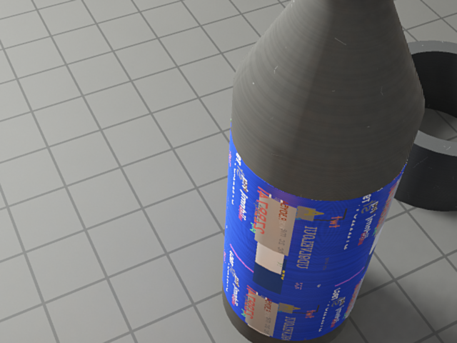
Q: What's the depth to the surface at (280, 329)? In cm, please.
A: 30.3 cm.
Q: Estimate depth: the surface at (221, 310). In cm, please.
A: 33.7 cm.
Q: What's the camera's distance to the surface at (202, 339)? In cm, please.
A: 32.6 cm.
Q: Estimate the camera's range to the surface at (233, 112). In cm, please.
A: 23.6 cm.
Q: Let me know the depth of the surface at (228, 308). In cm, please.
A: 32.8 cm.
Q: From the camera, how far is the surface at (225, 47)? In cm, please.
A: 47.1 cm.
Q: From the camera's point of view, is the surface at (357, 278) more than 20 cm away? (yes/no)
A: Yes.
